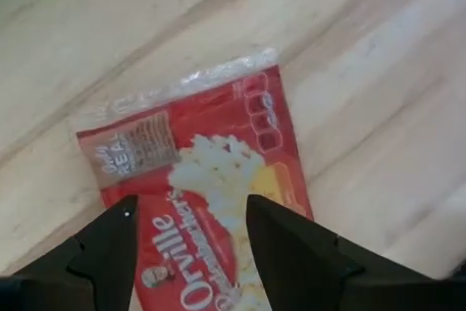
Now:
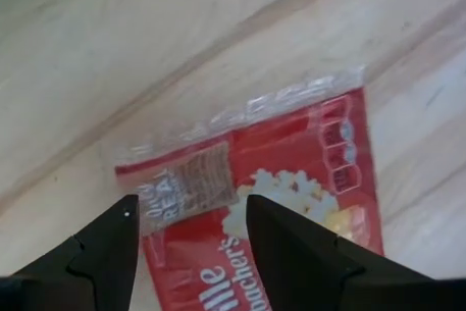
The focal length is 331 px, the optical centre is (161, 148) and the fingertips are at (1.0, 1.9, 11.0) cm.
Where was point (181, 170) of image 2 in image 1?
[131, 134]
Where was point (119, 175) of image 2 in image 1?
[80, 139]
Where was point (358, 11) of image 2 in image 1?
[275, 5]
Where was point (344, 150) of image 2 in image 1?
[266, 117]
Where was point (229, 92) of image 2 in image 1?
[170, 72]
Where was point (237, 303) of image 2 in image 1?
[185, 246]
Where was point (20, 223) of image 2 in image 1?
[5, 187]
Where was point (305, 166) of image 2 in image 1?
[234, 131]
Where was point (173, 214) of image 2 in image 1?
[126, 170]
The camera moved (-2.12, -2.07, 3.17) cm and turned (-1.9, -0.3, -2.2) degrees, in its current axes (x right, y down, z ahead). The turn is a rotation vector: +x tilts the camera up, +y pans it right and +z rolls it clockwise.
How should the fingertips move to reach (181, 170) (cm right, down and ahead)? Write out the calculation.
Match in image 1: (131, 134)
Lens distortion: small
With the camera's turn undone = (131, 134) rotated by (1.9, 0.3, 2.2) degrees = (133, 122)
Disparity in x = 133 - 181 = -48 px
Pixels from centre = 133 - 161 = -28 px
Depth = (focal length · move right - pixels from centre · move ahead) / disparity = (331 · (-2.12) - (-28) · 3.17) / (-48) = (-701.72 - (-88.76)) / (-48) = -612.96 / (-48) = 12.8 cm
Right of the camera = (x - centre x) · depth / focal length = (181 - 161) · 12.8 / 331 = 0.8 cm
Down from the camera = (y - centre y) · depth / focal length = (170 - 148) · 12.8 / 331 = 0.9 cm
Offset = (right, down, depth) - fingertips = (0.8, 0.9, 12.8) - (1.0, 1.9, 11.0) = (-0.2, -1.0, 1.8) cm
Would closing now pinch that exact spot? no
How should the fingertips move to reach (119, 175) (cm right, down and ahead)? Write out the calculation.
Match in image 1: (80, 139)
Lens distortion: small
With the camera's turn undone = (80, 139) rotated by (1.9, 0.3, 2.2) degrees = (82, 125)
Disparity in y = 125 - 175 = -50 px
Pixels from centre = 125 - 148 = -23 px
Depth = (focal length · move down - pixels from centre · move ahead) / disparity = (331 · (-2.07) - (-23) · 3.17) / (-50) = (-685.17 - (-72.91)) / (-50) = -612.26 / (-50) = 12.2 cm
Right of the camera = (x - centre x) · depth / focal length = (119 - 161) · 12.2 / 331 = -1.5 cm
Down from the camera = (y - centre y) · depth / focal length = (175 - 148) · 12.2 / 331 = 1.0 cm
Offset = (right, down, depth) - fingertips = (-1.5, 1.0, 12.2) - (1.0, 1.9, 11.0) = (-2.5, -0.9, 1.2) cm
Would closing now pinch that exact spot? maybe
